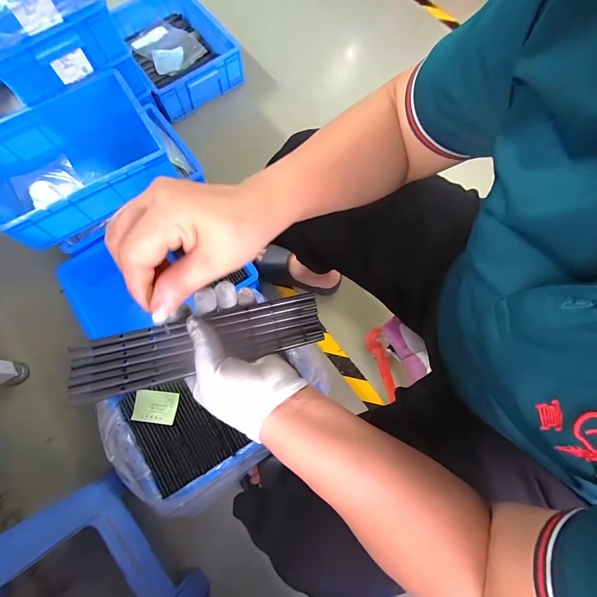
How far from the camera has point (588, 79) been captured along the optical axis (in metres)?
0.16

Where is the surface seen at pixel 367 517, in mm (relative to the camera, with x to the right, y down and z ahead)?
(50, 161, 211)

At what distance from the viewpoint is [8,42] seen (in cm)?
69.9

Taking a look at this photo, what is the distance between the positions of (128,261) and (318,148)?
204mm

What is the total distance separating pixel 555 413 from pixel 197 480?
0.61 meters

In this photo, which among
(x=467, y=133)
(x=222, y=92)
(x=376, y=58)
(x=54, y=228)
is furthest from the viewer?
(x=376, y=58)

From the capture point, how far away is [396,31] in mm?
1437

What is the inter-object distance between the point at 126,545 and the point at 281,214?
0.66m

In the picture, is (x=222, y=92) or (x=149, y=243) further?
(x=222, y=92)

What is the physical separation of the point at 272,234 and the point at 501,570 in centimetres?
27.9

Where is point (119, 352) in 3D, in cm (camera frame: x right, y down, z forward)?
(-15.7, 4.9, 26.0)

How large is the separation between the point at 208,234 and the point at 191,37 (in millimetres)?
1285

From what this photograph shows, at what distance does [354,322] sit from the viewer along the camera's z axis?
31.70 inches

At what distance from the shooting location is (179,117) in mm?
1027

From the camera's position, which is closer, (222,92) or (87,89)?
(87,89)

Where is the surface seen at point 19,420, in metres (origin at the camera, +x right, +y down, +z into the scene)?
(-0.716, 0.315, 0.745)

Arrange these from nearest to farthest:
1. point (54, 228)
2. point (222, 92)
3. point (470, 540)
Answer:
point (470, 540) → point (54, 228) → point (222, 92)

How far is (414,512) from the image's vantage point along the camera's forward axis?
0.667ft

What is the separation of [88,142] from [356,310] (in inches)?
34.01

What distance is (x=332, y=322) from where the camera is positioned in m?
0.80

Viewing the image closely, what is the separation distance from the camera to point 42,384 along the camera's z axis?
31.84 inches

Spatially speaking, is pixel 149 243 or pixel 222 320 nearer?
pixel 149 243

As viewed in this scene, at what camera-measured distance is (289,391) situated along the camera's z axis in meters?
0.24
